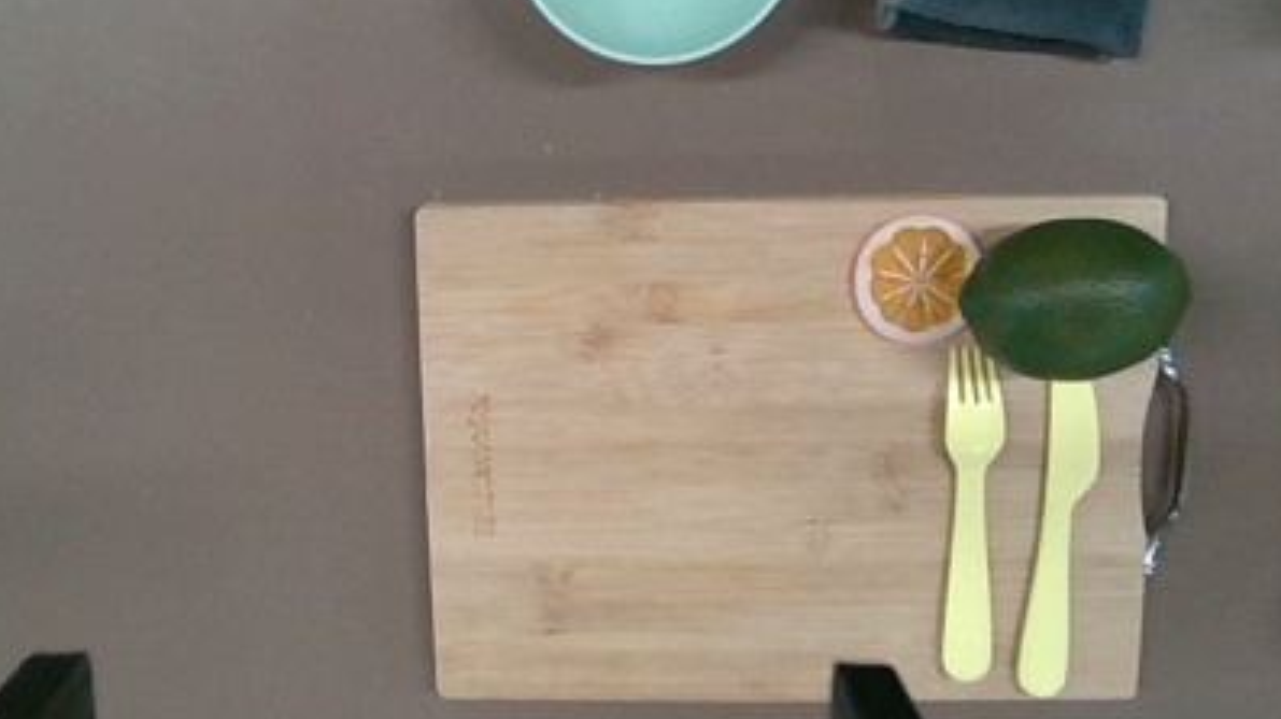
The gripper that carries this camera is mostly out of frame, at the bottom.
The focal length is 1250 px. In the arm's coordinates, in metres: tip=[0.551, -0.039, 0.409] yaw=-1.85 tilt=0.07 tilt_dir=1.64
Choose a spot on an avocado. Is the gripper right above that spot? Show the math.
Avocado: pixel (1076, 298)
Where the gripper would land: (584, 245)
Offset right in the picture ≈ 0.195 m
Offset up in the picture ≈ -0.014 m
Picture right, in the arm's axes = (cos(yaw), sin(yaw)) = (cos(-1.85), sin(-1.85)) = (-0.276, -0.961)
Picture up, in the arm's axes = (-sin(yaw), cos(yaw)) = (0.961, -0.276)
Move = offset right × picture right + offset up × picture up = 0.195 × (-0.276, -0.961) + (-0.014) × (0.961, -0.276) = (-0.067, -0.184) m
New position = tip + move = (0.551, -0.039) + (-0.067, -0.184) = (0.484, -0.223) m
Length of the move = √((-0.067)² + (-0.184)²) = 0.196 m
Lined up (within 0.02 m)? 0.196 ≥ 0.02, so no
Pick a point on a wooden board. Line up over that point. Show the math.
Wooden board: pixel (788, 443)
Where the gripper would land: (584, 245)
Offset right in the picture ≈ 0.092 m
Offset up in the picture ≈ -0.092 m
Picture right, in the arm's axes = (cos(yaw), sin(yaw)) = (cos(-1.85), sin(-1.85)) = (-0.276, -0.961)
Picture up, in the arm's axes = (-sin(yaw), cos(yaw)) = (0.961, -0.276)
Move = offset right × picture right + offset up × picture up = 0.092 × (-0.276, -0.961) + (-0.092) × (0.961, -0.276) = (-0.114, -0.063) m
New position = tip + move = (0.551, -0.039) + (-0.114, -0.063) = (0.437, -0.102) m
Length of the move = √((-0.114)² + (-0.063)²) = 0.130 m
Lined up already (within 0.02 m)? 0.130 ≥ 0.02, so no
